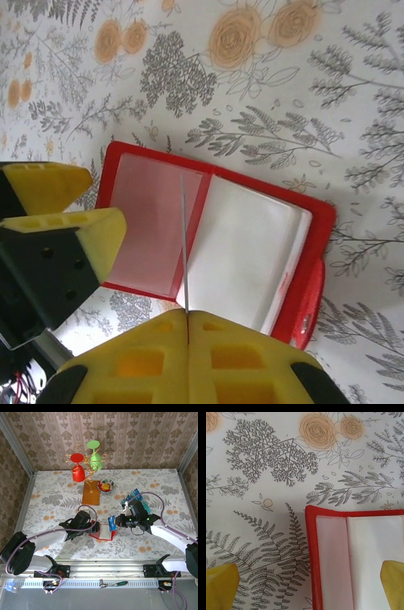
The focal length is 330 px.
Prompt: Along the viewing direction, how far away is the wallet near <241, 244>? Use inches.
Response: Approximately 8 inches.

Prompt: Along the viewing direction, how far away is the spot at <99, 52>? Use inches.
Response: Approximately 12 inches.

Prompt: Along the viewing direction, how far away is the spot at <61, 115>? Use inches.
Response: Approximately 14 inches.

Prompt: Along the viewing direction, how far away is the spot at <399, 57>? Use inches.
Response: Approximately 6 inches.

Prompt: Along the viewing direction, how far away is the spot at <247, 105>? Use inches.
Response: Approximately 8 inches.

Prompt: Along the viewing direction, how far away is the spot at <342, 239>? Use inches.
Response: Approximately 7 inches.

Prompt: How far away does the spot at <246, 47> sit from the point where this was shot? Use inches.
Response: Its depth is about 8 inches.

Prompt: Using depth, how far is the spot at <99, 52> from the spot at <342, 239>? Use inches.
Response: Close to 11 inches.

